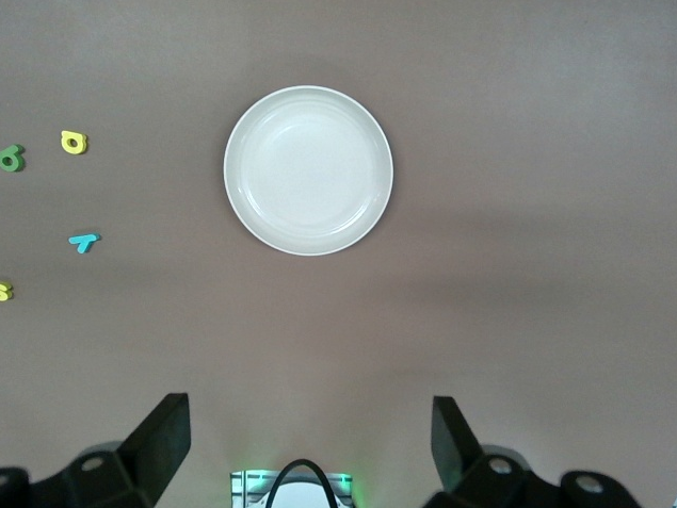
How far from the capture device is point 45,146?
488 millimetres

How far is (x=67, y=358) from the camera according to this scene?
0.583 meters

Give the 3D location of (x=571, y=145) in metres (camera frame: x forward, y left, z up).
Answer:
(0.503, -0.288, 0.134)

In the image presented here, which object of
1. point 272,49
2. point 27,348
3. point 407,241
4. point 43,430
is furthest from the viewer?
point 43,430

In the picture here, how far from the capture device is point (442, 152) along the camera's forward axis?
502 millimetres

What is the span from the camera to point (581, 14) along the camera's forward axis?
0.458 meters

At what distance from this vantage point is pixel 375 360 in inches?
23.43

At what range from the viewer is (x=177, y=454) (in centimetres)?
13.8

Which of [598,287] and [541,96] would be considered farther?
[598,287]

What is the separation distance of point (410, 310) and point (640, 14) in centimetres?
43.6

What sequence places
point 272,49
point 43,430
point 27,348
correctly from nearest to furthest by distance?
point 272,49, point 27,348, point 43,430

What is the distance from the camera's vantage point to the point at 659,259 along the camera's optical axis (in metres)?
0.555

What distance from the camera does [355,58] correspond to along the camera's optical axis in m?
0.466

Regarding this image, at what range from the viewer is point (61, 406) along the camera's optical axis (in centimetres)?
60.9

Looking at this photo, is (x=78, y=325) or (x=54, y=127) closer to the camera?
(x=54, y=127)

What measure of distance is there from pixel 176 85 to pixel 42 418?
0.529 metres

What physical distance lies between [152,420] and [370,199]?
0.407 metres

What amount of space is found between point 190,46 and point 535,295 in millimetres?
536

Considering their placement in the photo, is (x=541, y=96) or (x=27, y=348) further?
(x=27, y=348)

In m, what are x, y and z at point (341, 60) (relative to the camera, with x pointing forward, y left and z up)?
(0.466, -0.004, 0.220)

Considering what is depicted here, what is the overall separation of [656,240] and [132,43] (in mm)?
695

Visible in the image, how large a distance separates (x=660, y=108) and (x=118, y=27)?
24.99 inches

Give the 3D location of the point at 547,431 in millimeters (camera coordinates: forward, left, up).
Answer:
(645, -331, -283)
